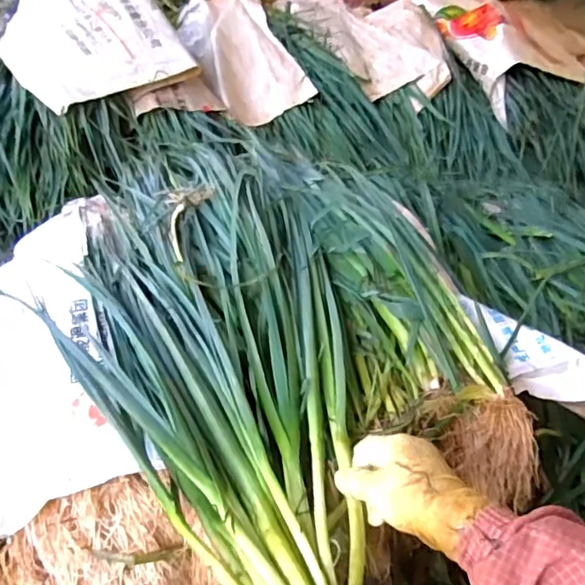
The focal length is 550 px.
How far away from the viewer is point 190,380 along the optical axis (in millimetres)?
573

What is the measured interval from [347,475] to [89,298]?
1.419 ft

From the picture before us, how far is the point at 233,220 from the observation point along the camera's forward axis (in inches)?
31.45

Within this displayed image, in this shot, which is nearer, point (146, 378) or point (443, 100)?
point (146, 378)

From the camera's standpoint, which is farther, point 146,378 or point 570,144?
point 570,144

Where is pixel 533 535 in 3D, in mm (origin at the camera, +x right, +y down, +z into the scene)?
(147, 148, 324)

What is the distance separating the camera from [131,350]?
63.6 cm

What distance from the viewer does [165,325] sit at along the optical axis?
656 millimetres

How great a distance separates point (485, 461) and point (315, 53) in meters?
1.131

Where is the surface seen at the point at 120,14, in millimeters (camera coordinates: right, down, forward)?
(-353, -570, 1190)

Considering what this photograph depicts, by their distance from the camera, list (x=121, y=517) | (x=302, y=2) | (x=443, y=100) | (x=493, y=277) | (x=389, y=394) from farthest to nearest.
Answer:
(x=302, y=2) → (x=443, y=100) → (x=493, y=277) → (x=389, y=394) → (x=121, y=517)

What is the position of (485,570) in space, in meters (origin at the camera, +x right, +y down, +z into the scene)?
(0.117, 0.169, 0.322)

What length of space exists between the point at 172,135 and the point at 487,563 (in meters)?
1.044

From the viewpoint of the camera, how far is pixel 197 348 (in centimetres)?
60.8

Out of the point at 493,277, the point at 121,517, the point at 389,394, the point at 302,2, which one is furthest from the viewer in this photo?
the point at 302,2

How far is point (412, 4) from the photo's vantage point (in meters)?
1.630

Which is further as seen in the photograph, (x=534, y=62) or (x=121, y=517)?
(x=534, y=62)

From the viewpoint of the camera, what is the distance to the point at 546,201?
47.54 inches

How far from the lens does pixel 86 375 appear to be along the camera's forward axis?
59.0cm

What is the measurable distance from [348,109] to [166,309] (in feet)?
2.692

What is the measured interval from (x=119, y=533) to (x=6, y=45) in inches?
44.45

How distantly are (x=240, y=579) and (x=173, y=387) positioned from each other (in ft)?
0.713

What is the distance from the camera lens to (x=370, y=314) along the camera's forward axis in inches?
26.96
